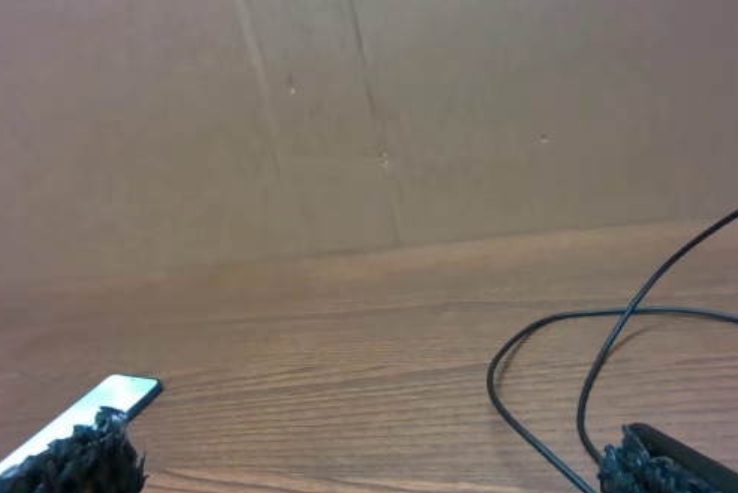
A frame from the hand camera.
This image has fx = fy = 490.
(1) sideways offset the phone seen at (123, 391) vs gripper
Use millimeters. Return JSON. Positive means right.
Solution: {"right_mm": -248}
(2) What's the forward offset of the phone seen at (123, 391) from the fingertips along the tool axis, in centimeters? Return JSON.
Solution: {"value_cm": 29.4}
